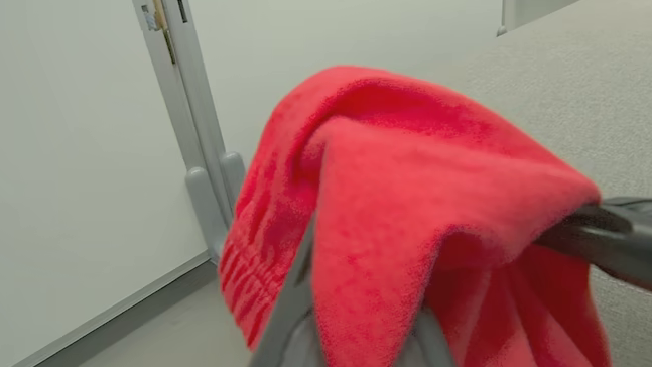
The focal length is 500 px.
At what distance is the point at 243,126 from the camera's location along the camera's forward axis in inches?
34.75

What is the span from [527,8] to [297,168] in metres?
2.99

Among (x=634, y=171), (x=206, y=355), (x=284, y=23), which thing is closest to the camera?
(x=634, y=171)

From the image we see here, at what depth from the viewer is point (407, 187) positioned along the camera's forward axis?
8.3 cm

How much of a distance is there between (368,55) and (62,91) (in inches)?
23.53

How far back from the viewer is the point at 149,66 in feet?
2.44

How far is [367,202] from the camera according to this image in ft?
0.27

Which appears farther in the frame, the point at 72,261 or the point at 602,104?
the point at 72,261

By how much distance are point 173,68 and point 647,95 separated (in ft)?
2.11

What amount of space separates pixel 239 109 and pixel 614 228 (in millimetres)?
799

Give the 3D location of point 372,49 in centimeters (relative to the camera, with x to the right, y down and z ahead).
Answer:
(10.0, -28.5, 105.3)

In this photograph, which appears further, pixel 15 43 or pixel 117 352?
pixel 117 352

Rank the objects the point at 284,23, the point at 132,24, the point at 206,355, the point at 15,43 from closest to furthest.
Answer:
the point at 15,43, the point at 132,24, the point at 206,355, the point at 284,23

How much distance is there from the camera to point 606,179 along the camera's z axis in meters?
0.42

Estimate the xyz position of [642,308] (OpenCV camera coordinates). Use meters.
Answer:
(0.232, 0.091, 0.353)

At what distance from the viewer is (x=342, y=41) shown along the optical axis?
3.243ft

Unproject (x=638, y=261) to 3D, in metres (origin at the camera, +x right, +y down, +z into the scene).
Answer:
(0.070, 0.017, 0.108)

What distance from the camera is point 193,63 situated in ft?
2.59

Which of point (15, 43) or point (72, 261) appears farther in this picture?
point (72, 261)

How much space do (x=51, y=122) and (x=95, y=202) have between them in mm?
133

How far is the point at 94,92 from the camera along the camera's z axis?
69.9 centimetres

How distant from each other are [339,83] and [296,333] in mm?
57

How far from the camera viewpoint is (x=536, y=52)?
2.348 ft
